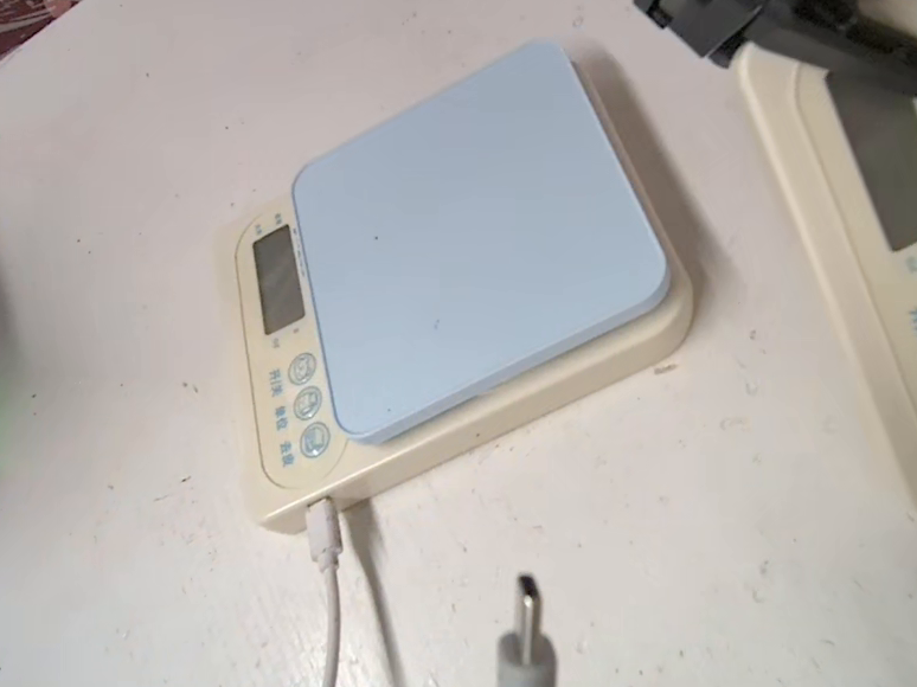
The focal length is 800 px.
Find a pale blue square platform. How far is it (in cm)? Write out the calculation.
Pixel: (480, 238)
Edges: (315, 312), (620, 162)
Apparent size = √((620 − 315)² + (312 − 162)²) = 340 px
Actual size ≈ 12.3 cm
Depth = focal length × actual size / apparent size = 800 × 12.3 / 340 = 28.9 cm
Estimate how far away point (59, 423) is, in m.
0.36
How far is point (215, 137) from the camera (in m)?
0.41
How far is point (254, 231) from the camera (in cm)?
34.7
